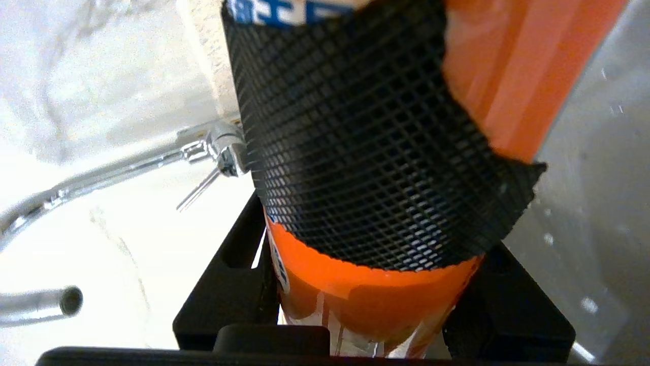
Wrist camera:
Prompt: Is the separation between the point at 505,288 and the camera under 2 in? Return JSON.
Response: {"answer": false}

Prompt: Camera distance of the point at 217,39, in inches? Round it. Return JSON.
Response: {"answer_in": 17}

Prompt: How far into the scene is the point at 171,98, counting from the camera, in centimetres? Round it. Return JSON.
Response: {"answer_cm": 43}

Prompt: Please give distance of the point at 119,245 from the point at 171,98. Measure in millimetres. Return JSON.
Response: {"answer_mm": 248}

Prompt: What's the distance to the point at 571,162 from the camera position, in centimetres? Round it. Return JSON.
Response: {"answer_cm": 32}

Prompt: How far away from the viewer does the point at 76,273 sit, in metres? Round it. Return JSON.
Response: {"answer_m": 0.52}

